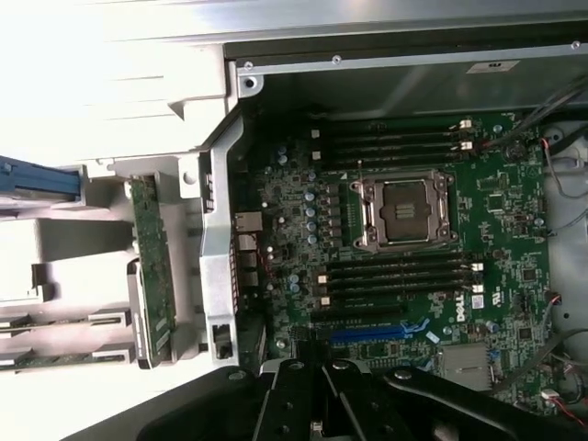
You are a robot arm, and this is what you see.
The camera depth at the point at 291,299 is 36 cm.
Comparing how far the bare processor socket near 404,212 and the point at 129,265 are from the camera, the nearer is the point at 129,265.
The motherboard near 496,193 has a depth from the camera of 36 cm.
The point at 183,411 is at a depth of 8 cm.
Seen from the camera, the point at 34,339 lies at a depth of 36 cm.
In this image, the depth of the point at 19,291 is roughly 35 cm.
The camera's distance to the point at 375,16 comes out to 20 cm.
